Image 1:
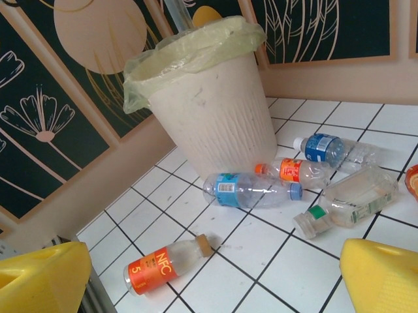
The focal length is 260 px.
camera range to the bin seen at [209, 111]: 47 cm
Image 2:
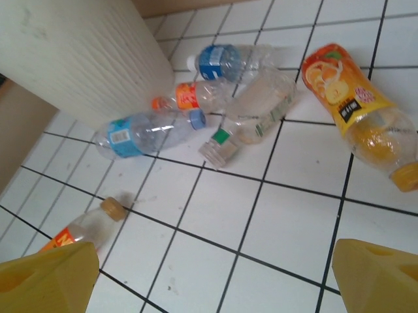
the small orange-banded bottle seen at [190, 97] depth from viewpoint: 41 cm
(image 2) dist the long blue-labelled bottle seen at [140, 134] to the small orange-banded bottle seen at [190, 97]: 10 cm
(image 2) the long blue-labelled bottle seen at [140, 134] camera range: 41 cm
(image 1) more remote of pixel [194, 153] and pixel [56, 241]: pixel [56, 241]
